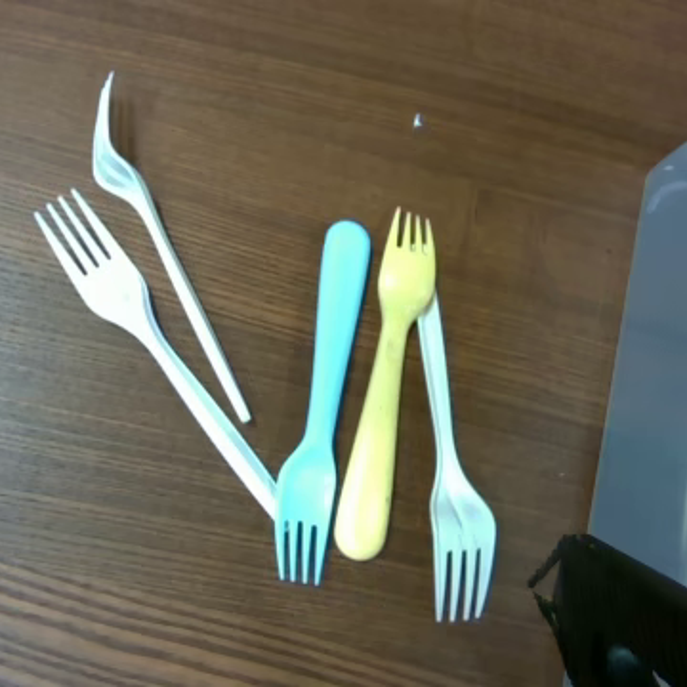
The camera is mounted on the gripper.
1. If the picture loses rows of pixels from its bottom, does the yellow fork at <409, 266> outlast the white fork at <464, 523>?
Yes.
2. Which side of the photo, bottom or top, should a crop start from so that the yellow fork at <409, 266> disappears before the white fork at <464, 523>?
Top.
